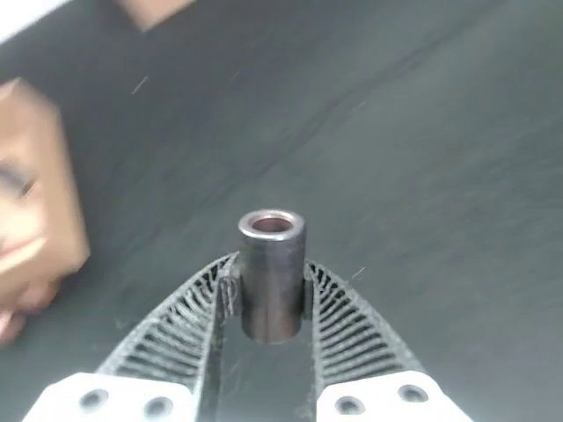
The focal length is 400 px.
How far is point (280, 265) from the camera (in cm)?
11.5
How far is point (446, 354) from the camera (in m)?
0.225
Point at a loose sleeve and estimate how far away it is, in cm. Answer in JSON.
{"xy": [271, 281], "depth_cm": 11.7}
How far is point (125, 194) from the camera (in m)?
0.344
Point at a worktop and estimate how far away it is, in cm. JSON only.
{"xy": [422, 132], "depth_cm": 28.8}
